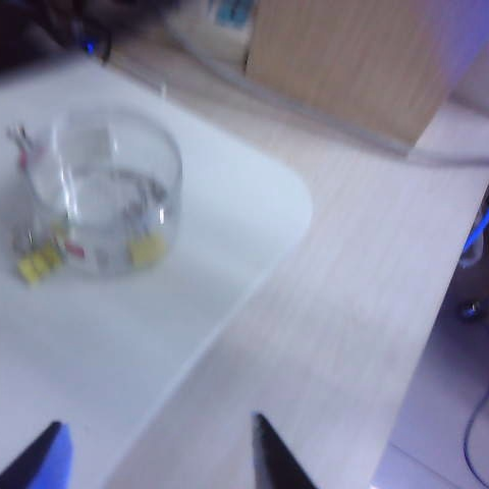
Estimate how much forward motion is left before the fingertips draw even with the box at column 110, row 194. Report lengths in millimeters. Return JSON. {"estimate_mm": 270}
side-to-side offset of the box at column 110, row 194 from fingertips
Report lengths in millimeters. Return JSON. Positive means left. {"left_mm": 68}
